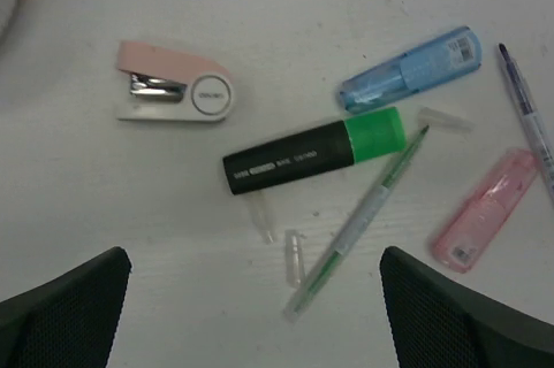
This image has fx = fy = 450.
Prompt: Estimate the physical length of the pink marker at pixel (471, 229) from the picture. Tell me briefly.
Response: A ruler laid along the pink marker at pixel (471, 229) would read about 3.4 inches.

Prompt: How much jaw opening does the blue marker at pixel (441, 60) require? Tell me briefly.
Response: The blue marker at pixel (441, 60) is roughly 0.9 inches across.

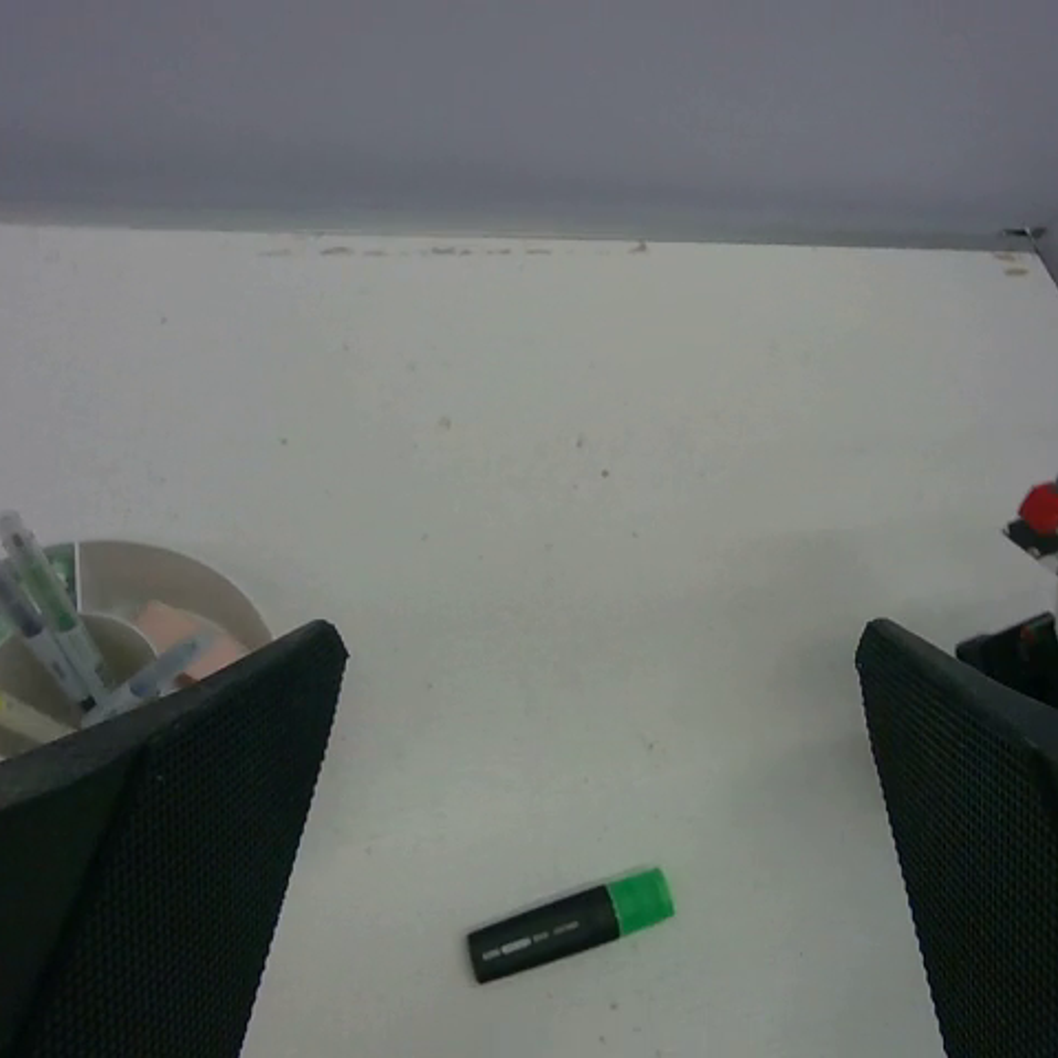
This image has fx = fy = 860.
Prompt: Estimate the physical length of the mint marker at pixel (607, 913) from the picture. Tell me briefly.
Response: A ruler laid along the mint marker at pixel (607, 913) would read about 4.1 inches.

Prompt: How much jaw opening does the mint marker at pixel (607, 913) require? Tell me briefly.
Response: The mint marker at pixel (607, 913) is roughly 1.0 inches across.

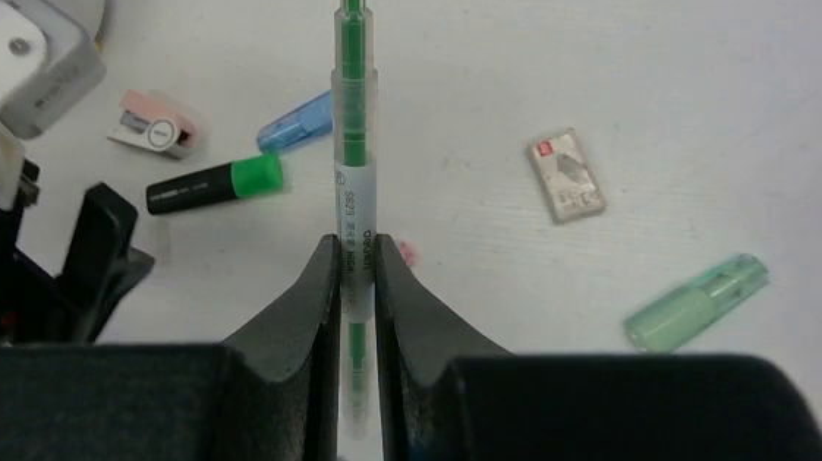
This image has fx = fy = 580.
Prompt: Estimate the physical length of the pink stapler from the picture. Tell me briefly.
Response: A ruler laid along the pink stapler would read about 2.3 inches.

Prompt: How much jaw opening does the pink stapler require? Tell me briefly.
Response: The pink stapler is roughly 1.5 inches across.

